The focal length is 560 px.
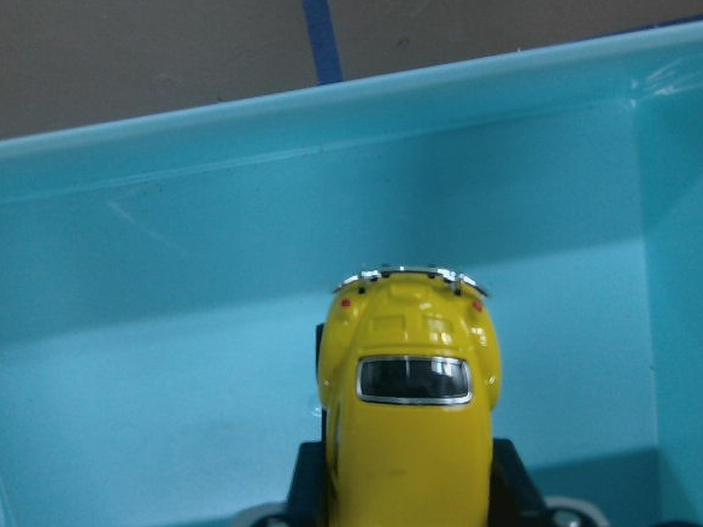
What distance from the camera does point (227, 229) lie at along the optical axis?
23.4 cm

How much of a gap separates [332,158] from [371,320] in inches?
4.17

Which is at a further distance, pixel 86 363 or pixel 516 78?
pixel 86 363

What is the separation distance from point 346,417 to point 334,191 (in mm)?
119

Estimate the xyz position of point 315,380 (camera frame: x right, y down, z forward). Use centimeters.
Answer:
(-1.6, 5.2, 24.6)

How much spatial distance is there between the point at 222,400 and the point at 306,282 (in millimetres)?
66

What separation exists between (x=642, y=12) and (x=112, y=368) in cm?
26.7

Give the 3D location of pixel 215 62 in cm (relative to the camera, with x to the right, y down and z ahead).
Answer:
(-5.5, -8.1, 22.6)

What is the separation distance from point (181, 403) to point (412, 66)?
17.5cm

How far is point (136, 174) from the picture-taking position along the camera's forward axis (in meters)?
0.226

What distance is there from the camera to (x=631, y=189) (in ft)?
0.759

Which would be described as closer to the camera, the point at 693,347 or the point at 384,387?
the point at 384,387

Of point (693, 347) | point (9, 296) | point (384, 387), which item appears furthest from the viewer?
point (9, 296)

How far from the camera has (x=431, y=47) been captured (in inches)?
8.82

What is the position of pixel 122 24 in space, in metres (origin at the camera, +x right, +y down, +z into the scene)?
(-0.091, -0.095, 0.225)

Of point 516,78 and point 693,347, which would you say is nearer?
point 516,78

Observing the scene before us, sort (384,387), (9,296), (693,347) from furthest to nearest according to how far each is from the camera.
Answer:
(9,296), (693,347), (384,387)

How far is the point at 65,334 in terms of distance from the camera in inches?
9.58

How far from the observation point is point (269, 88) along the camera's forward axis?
227 mm

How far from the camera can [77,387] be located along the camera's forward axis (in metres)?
0.248

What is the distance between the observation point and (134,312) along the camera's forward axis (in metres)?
0.241

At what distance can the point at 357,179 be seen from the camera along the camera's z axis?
23.0cm

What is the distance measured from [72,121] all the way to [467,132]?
161mm
